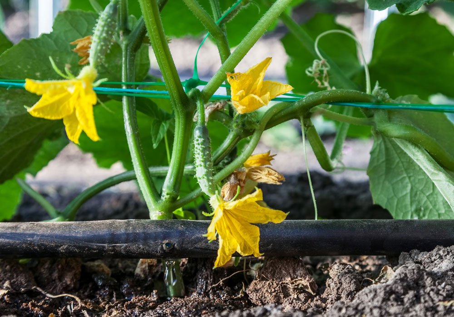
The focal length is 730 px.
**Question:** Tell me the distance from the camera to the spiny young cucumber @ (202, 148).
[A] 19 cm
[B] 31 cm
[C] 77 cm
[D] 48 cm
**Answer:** [B]

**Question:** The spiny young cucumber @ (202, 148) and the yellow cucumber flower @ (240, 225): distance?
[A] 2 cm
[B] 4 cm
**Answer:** [B]

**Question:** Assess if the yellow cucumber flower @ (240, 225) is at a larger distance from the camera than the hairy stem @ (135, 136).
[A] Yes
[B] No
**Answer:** [B]

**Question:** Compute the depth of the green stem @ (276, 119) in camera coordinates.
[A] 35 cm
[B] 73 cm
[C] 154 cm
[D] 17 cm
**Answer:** [A]

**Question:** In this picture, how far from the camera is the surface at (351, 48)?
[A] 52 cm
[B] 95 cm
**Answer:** [A]

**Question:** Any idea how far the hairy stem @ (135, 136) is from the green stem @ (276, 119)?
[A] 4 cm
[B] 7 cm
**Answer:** [B]

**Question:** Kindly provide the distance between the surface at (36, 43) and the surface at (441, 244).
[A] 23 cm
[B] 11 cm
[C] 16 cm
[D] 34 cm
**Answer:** [A]

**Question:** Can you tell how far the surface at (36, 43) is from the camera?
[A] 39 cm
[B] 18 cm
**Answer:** [A]

